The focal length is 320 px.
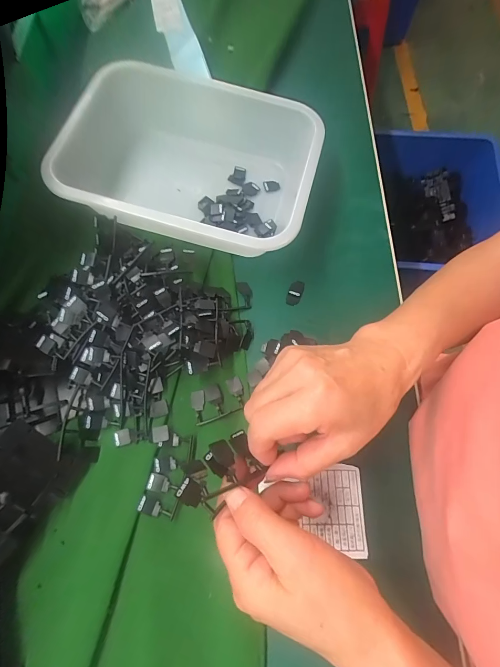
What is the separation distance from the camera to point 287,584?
169 mm

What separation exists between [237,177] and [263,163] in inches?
1.67

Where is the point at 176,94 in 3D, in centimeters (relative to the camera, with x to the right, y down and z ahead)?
(-8.2, -26.4, 35.8)

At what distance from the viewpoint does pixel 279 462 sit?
0.216 metres

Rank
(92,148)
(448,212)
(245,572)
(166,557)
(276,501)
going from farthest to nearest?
(448,212)
(92,148)
(166,557)
(276,501)
(245,572)

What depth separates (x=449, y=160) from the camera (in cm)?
102.8

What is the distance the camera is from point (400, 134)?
0.992 metres

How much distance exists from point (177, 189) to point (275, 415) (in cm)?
30.0

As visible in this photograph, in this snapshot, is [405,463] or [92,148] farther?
[92,148]

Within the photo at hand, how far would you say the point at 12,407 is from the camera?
0.977 feet

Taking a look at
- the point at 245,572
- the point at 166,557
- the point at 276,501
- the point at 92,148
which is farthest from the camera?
the point at 92,148

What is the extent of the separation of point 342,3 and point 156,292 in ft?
1.818

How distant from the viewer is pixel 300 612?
16.4 cm

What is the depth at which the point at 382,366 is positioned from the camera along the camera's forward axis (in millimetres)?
217

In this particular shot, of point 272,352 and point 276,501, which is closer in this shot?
point 276,501

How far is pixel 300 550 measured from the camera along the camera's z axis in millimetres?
172

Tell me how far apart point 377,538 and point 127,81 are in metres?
0.505

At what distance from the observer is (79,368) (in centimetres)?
29.9

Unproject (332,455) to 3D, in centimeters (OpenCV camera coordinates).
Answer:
(5.2, 7.8, 20.7)

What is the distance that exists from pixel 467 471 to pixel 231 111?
402 millimetres

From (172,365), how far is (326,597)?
0.700 feet

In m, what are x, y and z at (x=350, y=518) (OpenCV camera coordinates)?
(0.084, 0.155, 0.271)

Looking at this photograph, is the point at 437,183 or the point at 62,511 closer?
the point at 62,511
